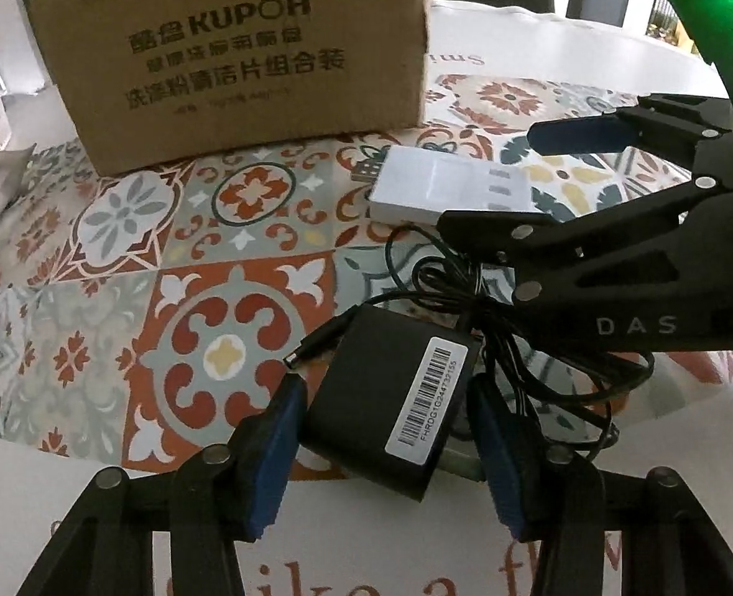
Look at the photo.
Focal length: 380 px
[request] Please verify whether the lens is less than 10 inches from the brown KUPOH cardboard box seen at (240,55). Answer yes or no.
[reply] yes
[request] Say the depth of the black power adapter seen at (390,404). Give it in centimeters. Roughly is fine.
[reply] 11 centimeters
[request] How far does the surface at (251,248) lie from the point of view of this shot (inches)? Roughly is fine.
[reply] 7 inches
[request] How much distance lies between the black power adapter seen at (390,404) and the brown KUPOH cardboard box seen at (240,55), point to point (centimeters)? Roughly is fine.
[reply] 19 centimeters
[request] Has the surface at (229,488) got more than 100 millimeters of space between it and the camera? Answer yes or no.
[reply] no
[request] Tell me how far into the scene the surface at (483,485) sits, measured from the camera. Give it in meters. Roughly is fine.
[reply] 0.12 meters
